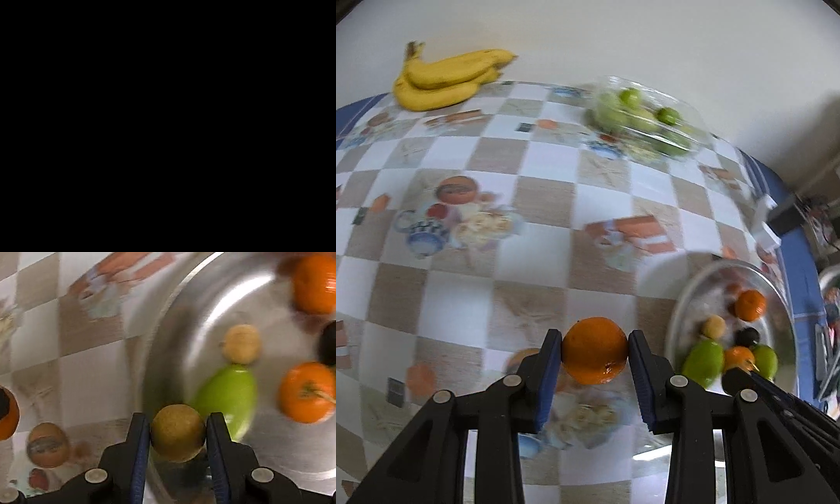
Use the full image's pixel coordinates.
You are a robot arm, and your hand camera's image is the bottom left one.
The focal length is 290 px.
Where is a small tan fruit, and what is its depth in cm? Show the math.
Pixel: (241, 344)
Endpoints: (222, 344), (261, 344)
Size in pixels = 261 - 222 = 39 px
Real size ~ 2.5 cm
Depth = focal length * real size / size in pixels = 290 * 2.5 / 39 = 18.6 cm
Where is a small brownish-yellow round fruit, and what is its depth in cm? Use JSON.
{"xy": [177, 431], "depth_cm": 12.0}
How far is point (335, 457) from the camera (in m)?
0.16
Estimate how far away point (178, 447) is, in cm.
12.0
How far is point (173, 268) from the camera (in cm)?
23.4
